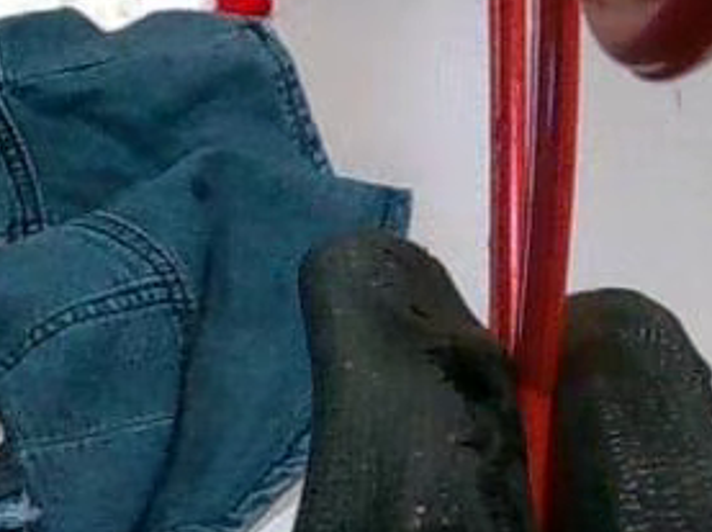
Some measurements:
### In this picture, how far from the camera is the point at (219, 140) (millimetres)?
396mm

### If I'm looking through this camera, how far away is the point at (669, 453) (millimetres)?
67mm

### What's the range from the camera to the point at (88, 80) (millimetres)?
396mm

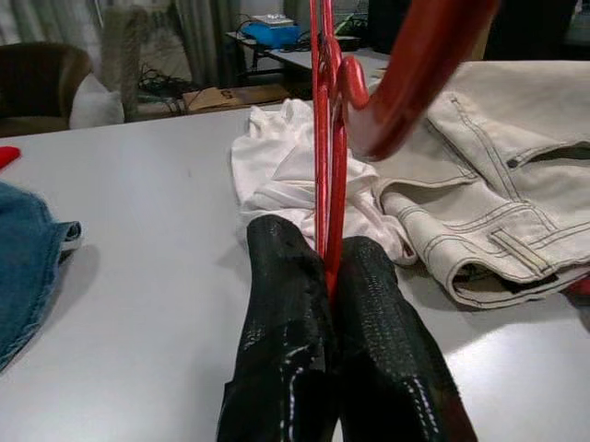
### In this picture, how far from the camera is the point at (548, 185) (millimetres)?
307mm

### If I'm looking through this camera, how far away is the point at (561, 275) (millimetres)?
264mm

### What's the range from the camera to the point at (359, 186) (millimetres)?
299mm

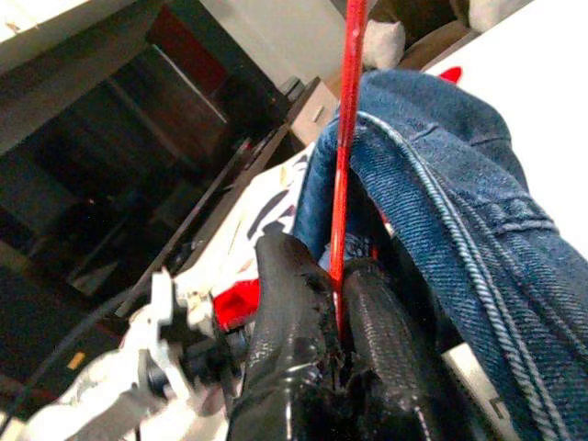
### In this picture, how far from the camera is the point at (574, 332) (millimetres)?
63mm

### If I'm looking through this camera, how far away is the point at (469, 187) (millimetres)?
89mm

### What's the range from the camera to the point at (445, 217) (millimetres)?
78mm

